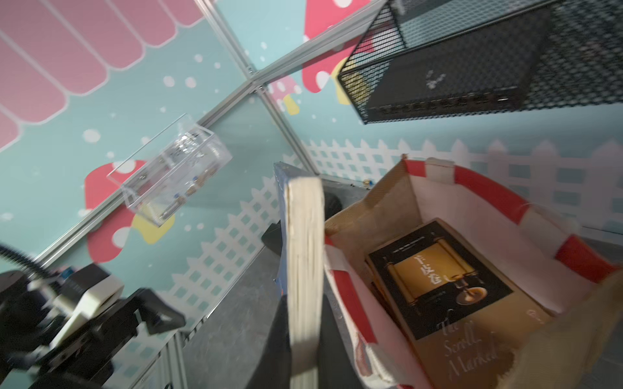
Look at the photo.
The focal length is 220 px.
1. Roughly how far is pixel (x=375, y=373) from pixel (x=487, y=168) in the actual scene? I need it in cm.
roughly 43 centimetres
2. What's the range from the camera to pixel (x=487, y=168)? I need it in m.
roughly 0.43 metres
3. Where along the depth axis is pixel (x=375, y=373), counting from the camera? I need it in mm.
roughly 198 millimetres
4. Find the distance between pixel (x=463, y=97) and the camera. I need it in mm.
roughly 209 millimetres
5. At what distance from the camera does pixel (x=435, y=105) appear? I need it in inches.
roughly 9 inches
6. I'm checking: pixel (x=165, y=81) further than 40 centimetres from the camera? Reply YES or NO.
YES
